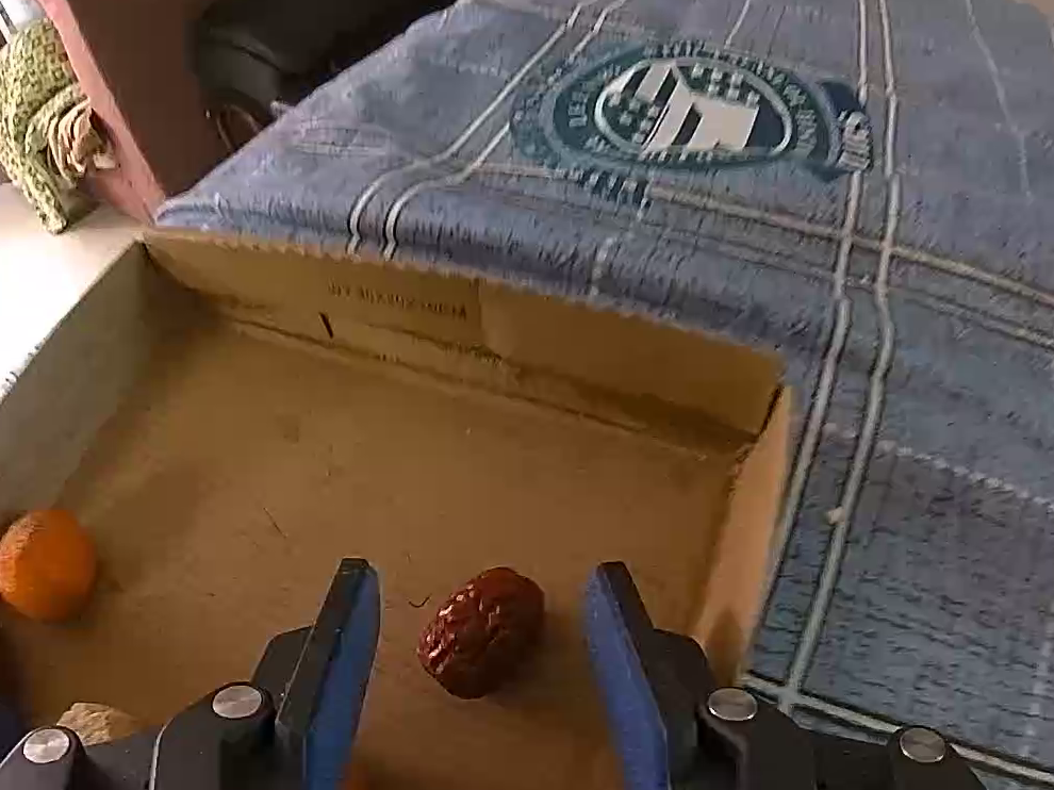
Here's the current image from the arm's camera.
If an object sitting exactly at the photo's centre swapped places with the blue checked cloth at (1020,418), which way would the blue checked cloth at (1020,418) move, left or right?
left

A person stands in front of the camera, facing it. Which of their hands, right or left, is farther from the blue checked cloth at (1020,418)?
right

